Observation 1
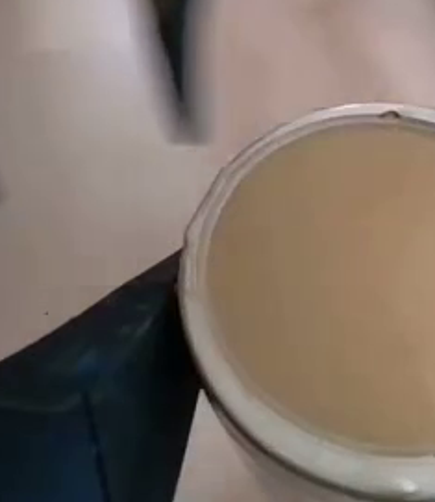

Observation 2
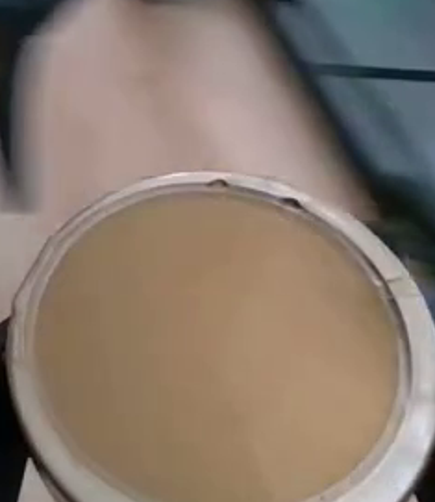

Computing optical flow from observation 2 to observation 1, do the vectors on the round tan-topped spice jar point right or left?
Right.

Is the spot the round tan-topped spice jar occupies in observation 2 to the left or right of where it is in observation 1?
Left.

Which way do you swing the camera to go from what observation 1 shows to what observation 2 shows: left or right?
Right.

